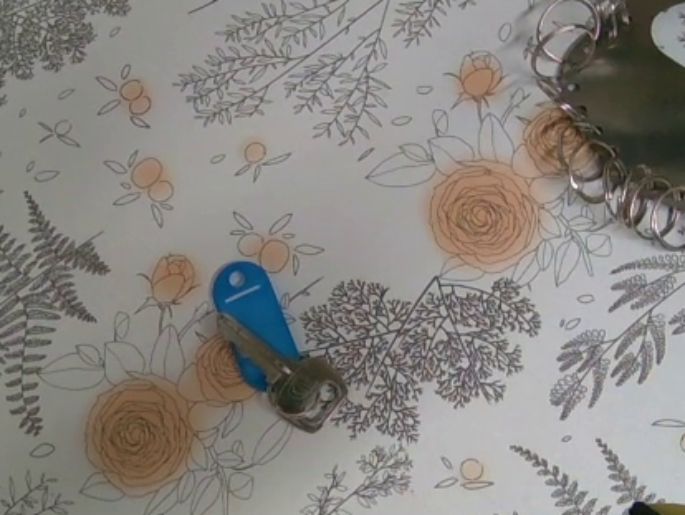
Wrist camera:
how about point (561, 206), is it farther than 30 centimeters from the camera
1: Yes
2: No
=> 2
Work out how far the key seen at (265, 348) is from the camera's viewpoint.
1: 15.6 centimeters
2: 22.2 centimeters
=> 2
Report the depth value at point (518, 366).
1: 16.1 centimeters
2: 22.6 centimeters
=> 2
Estimate how far from the lens point (318, 411) is.
1: 12.7 centimeters
2: 39.0 centimeters
3: 22.3 centimeters
4: 68.2 centimeters
=> 3
